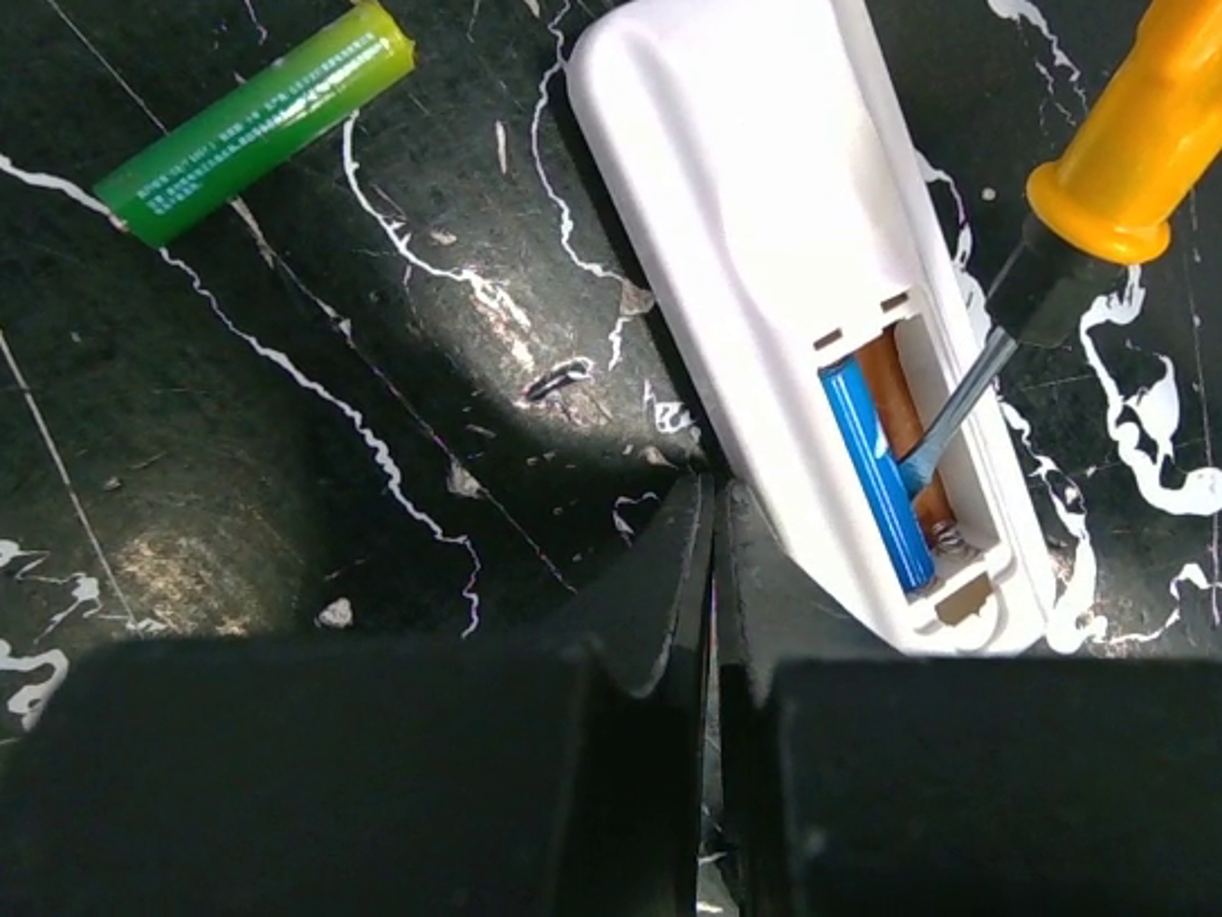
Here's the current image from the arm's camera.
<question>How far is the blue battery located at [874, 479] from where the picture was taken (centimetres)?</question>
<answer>14.4 centimetres</answer>
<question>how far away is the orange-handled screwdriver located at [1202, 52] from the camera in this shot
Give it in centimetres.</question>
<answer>9.5 centimetres</answer>
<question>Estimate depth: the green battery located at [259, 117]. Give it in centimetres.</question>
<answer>11.1 centimetres</answer>
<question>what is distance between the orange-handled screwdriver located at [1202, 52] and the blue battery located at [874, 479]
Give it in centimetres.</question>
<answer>7.7 centimetres</answer>
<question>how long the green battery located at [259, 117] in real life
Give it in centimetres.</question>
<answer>4.3 centimetres</answer>
